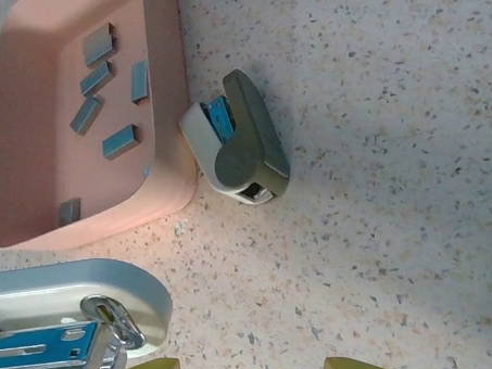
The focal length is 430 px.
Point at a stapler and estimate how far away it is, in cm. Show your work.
Location: (229, 132)
Edges: (214, 100), (265, 201)
Span in pixels = √((265 - 214)² + (201 - 100)²) = 113 px
Real span ≈ 5.7 cm
Distance = focal length · real span / span in pixels = 430 · 5.7 / 113 = 21.7 cm
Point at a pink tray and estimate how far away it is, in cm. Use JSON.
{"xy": [46, 165], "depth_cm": 29.1}
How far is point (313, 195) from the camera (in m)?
0.198
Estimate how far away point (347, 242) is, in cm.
18.5
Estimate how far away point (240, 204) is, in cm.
21.7
